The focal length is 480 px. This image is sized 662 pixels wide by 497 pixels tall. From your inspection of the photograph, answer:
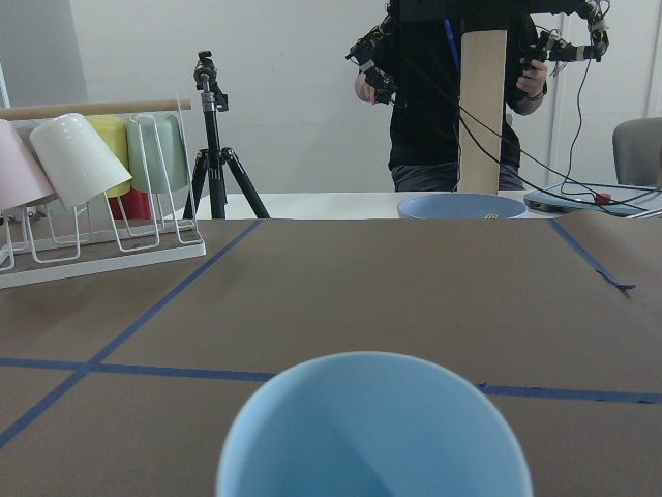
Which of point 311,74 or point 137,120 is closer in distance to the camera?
point 137,120

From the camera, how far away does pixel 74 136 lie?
484mm

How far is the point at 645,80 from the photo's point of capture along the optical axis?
7.328ft

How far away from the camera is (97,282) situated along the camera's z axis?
49.2cm

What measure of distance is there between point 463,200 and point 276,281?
0.47 meters

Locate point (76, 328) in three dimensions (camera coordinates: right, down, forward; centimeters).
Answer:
(-21.0, 6.4, 39.5)

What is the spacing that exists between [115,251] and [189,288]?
17.4 centimetres

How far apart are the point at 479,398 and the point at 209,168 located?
74.8 centimetres

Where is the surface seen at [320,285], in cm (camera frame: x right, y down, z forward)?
(-1.1, 3.3, 46.1)

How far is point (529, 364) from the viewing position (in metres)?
0.32

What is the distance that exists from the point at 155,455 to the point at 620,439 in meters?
0.24

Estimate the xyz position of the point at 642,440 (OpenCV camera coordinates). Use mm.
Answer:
(160, 97, 246)

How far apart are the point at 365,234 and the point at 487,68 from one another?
0.74 metres

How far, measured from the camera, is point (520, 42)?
1.30 metres

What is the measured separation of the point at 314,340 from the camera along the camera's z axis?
0.36 meters

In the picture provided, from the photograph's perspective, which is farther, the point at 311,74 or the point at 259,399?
the point at 311,74

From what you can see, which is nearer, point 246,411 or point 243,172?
point 246,411

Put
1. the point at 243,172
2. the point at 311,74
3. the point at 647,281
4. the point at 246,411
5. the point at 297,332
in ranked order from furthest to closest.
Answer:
1. the point at 311,74
2. the point at 243,172
3. the point at 647,281
4. the point at 297,332
5. the point at 246,411

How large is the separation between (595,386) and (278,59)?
2375 millimetres

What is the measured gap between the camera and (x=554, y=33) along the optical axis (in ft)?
4.07

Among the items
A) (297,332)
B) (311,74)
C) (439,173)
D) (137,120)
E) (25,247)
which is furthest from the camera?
(311,74)

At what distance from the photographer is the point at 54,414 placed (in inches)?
11.36

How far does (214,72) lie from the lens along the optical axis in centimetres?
83.4
